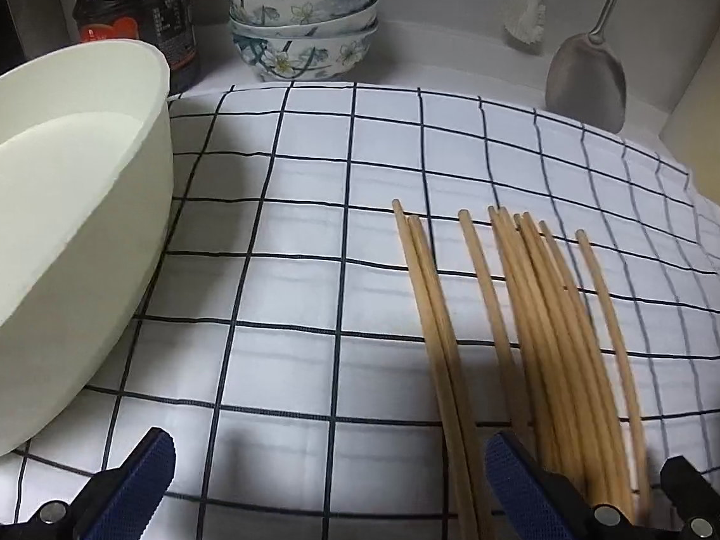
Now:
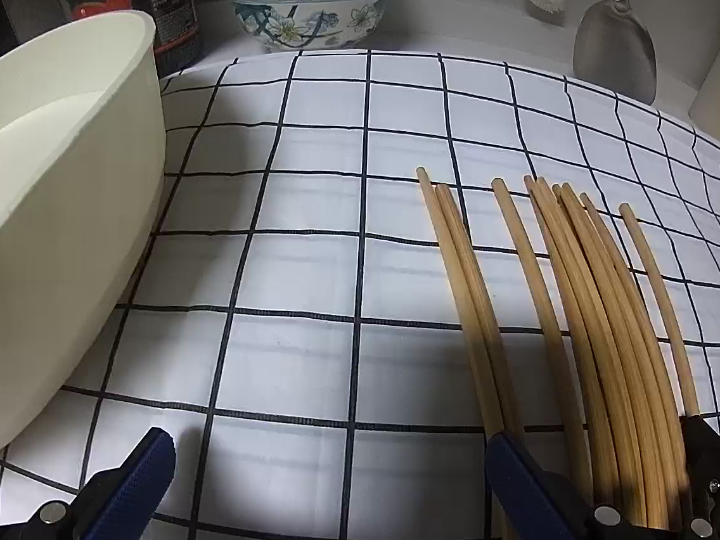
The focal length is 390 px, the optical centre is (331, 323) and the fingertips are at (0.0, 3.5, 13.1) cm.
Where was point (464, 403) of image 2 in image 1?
[425, 402]
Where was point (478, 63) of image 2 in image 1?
[454, 98]
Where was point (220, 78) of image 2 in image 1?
[218, 106]
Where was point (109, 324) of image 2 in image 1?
[126, 332]
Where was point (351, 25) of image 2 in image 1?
[339, 59]
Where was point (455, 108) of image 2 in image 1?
[430, 142]
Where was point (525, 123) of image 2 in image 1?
[494, 156]
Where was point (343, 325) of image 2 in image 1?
[326, 337]
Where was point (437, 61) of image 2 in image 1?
[417, 95]
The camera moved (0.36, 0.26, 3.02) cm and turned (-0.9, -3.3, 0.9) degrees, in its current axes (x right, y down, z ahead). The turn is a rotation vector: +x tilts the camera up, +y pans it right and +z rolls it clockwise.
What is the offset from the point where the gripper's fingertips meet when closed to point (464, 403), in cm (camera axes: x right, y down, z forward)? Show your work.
In image 1: (425, 402)
Lens distortion: too large to triangulate
Estimated depth ≈ 12.9 cm
Right of the camera ≈ 4.7 cm
Down from the camera ≈ 2.8 cm
From the fingertips = (right, down, depth) - fingertips = (4.7, 2.8, 12.9) - (0.0, 3.5, 13.1) = (4.7, -0.7, -0.2) cm
If I closed now, would that point be between the fingertips? maybe
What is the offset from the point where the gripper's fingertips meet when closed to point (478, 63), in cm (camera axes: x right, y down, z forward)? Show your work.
In image 1: (454, 98)
Lens distortion: too large to triangulate
Estimated depth ≈ 20.4 cm
Right of the camera ≈ 9.8 cm
Down from the camera ≈ -17.3 cm
From the fingertips = (right, down, depth) - fingertips = (9.8, -17.3, 20.4) - (0.0, 3.5, 13.1) = (9.8, -20.8, 7.3) cm
If I closed now, would that point be between the fingertips? no
